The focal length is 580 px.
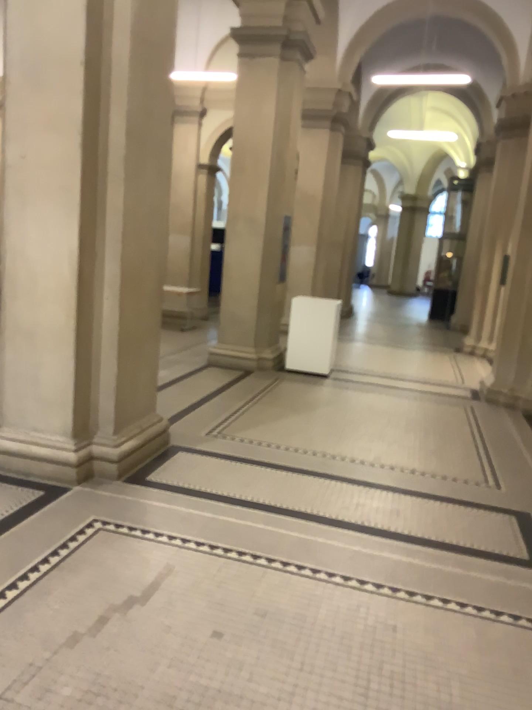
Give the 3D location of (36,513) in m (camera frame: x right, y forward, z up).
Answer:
(-1.29, 3.28, -0.94)

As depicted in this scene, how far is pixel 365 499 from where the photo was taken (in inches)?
153

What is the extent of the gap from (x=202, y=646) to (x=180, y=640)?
0.09 metres

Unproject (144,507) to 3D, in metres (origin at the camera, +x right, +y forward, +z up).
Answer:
(-0.72, 3.47, -0.96)

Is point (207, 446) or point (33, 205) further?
point (207, 446)

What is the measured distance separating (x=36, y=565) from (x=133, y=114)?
271cm

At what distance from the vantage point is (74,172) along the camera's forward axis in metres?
3.52

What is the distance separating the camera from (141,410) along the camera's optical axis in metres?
4.31

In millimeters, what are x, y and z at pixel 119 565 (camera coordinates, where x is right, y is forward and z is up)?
(-713, 2840, -1068)

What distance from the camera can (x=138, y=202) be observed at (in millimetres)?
3930

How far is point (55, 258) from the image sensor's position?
3609mm

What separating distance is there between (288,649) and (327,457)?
2256 mm

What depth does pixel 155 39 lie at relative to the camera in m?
3.60

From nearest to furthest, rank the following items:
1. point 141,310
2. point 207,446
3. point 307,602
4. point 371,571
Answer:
point 307,602 → point 371,571 → point 141,310 → point 207,446

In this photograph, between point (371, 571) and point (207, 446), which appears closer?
point (371, 571)

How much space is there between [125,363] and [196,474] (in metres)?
0.92

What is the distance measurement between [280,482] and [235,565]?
3.76ft

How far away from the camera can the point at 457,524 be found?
3.64m

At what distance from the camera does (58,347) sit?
3703 mm

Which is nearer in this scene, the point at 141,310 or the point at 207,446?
the point at 141,310

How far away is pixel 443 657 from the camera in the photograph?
240cm

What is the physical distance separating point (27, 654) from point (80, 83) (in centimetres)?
302

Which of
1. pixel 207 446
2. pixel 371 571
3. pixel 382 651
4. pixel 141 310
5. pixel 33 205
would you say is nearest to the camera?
pixel 382 651
